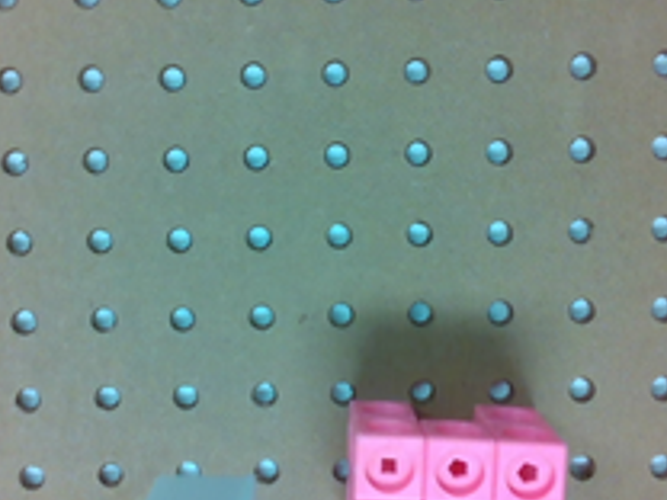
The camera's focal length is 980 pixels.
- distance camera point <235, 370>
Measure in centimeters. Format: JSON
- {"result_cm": 31.3}
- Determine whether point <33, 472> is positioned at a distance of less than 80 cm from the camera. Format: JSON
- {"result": true}
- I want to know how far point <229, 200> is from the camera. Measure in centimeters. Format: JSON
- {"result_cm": 30.8}
